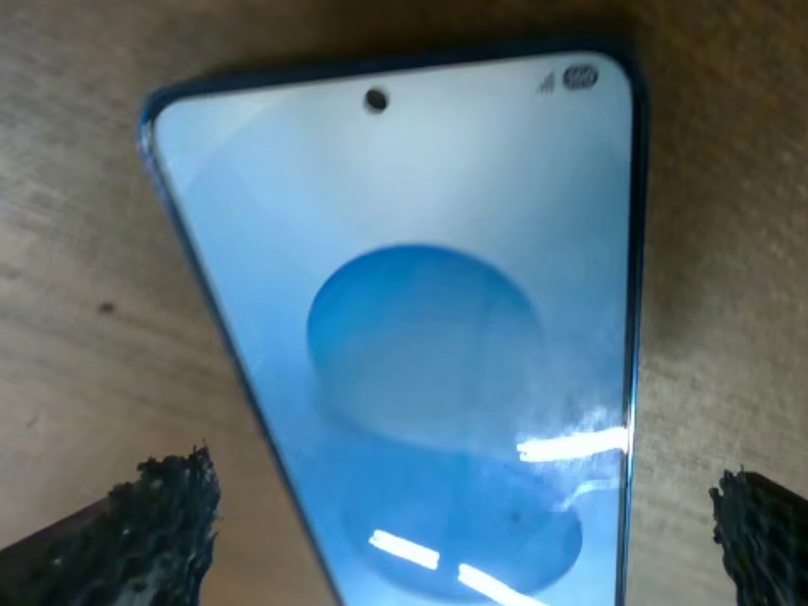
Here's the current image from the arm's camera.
Tell me which way, left or right, the TCP should go for the phone at (403, 194).

left

if the hand moves 4 centimeters straight ahead, does it still fall short of the phone at (403, 194)

no

From what the wrist cam shows, up or down to be dead-on the phone at (403, 194)?

up

